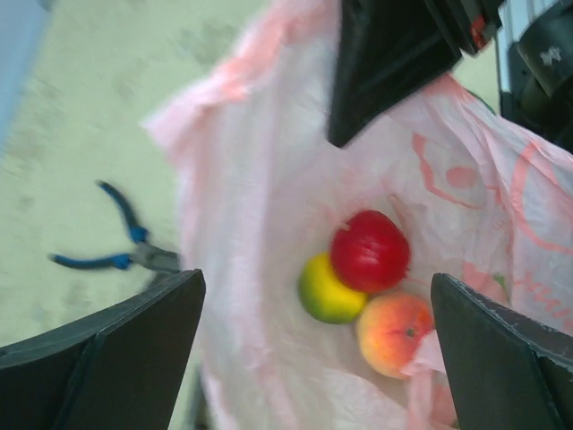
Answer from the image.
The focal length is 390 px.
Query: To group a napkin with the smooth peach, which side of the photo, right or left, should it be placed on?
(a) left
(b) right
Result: (b)
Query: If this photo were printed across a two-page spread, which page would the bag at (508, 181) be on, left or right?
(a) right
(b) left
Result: (a)
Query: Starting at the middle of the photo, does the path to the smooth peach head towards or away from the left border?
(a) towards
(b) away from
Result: (b)
